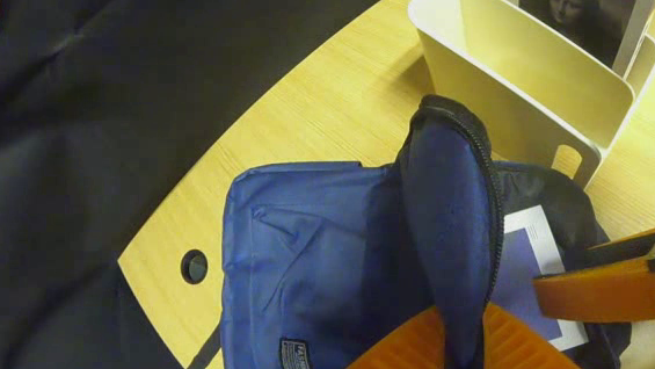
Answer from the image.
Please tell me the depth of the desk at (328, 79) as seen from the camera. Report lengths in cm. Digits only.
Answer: 50
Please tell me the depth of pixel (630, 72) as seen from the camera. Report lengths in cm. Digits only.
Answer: 28
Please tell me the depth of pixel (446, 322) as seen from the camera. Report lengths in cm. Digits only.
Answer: 12
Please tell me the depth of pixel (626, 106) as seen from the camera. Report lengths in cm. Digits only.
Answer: 24
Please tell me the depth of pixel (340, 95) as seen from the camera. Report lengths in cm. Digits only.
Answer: 49
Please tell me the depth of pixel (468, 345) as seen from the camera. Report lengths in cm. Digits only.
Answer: 10
